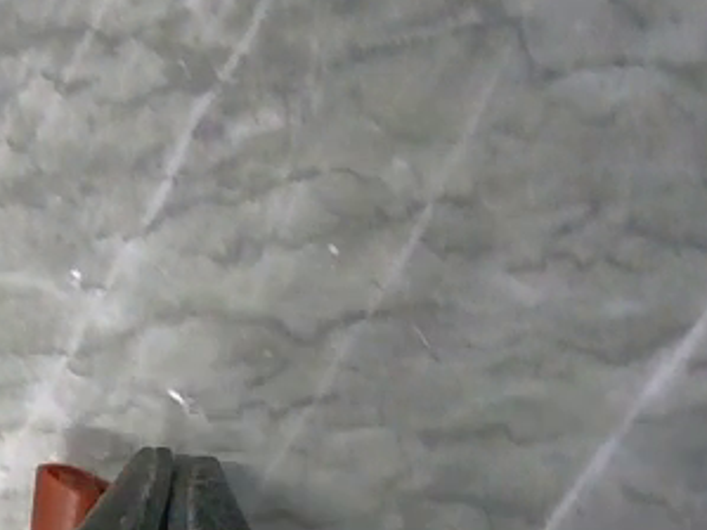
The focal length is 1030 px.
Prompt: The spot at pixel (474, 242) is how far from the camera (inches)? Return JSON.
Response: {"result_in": 5.8}

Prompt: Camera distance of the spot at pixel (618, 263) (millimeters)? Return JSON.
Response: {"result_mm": 148}

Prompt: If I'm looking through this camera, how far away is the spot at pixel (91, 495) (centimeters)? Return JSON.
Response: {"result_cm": 14.1}

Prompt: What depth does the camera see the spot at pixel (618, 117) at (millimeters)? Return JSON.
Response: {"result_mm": 147}

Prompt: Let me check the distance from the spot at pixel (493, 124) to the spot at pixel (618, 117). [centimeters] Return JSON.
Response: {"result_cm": 1.7}

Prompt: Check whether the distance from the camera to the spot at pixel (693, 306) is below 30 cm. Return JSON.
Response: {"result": true}

